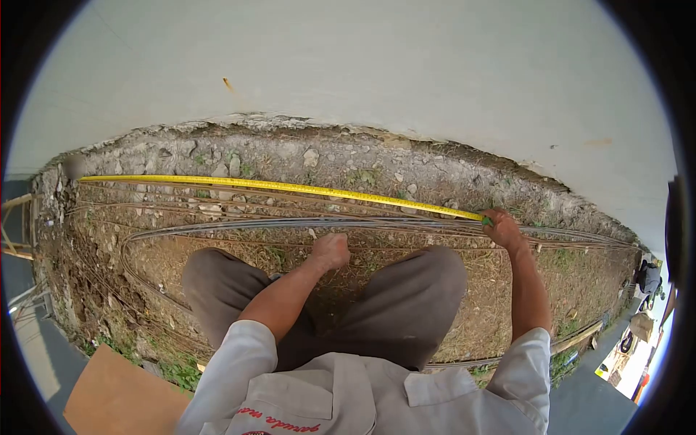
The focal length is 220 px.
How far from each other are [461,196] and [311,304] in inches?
24.85

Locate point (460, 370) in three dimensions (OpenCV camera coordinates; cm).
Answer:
(16.7, 19.8, 23.9)

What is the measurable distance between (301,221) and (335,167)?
199 mm

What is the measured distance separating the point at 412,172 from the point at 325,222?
318 millimetres

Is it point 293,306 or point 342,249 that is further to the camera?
point 342,249

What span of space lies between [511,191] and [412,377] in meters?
0.795

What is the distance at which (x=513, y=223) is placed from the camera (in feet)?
1.450

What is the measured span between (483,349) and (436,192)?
75.0 cm

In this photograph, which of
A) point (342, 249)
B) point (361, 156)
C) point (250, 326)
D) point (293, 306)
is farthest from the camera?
point (361, 156)

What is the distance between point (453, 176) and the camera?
2.199 ft

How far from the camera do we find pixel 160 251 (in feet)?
2.243

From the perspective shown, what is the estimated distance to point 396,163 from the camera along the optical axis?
0.661m

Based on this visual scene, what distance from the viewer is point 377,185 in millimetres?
682

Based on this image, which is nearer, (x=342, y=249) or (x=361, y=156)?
(x=342, y=249)

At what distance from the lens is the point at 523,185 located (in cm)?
66.9

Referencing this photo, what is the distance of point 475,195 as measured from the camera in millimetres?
688

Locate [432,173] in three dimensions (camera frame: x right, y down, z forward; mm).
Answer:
(292, -186, 666)

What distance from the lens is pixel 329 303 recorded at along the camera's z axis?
2.346 feet

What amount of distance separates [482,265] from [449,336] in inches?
12.36

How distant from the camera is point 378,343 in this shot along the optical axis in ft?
1.257

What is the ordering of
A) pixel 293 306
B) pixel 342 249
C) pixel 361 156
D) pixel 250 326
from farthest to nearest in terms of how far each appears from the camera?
pixel 361 156 → pixel 342 249 → pixel 293 306 → pixel 250 326

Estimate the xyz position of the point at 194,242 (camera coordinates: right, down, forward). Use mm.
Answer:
(-532, 42, 683)
